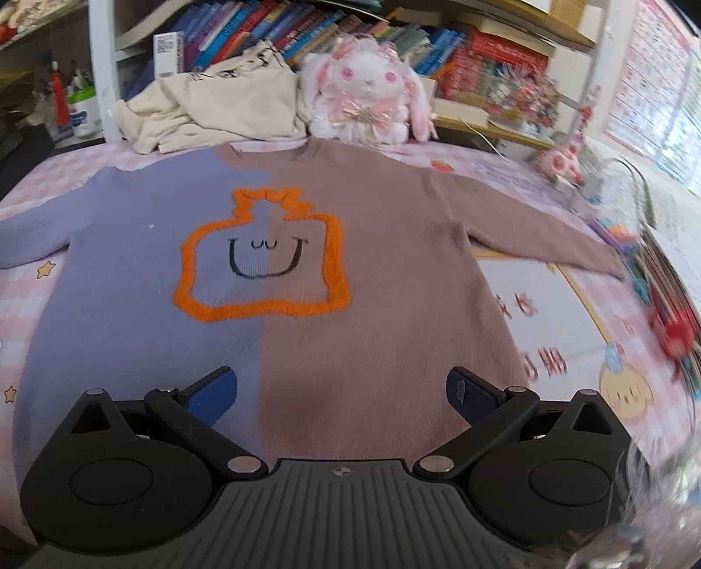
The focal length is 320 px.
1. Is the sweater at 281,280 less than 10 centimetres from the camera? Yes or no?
no
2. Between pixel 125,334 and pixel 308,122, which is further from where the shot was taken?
pixel 308,122
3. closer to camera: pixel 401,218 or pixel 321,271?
pixel 321,271
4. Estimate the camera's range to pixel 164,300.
22.3 centimetres
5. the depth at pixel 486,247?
32.8 centimetres
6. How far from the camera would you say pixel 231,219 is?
29.8 centimetres
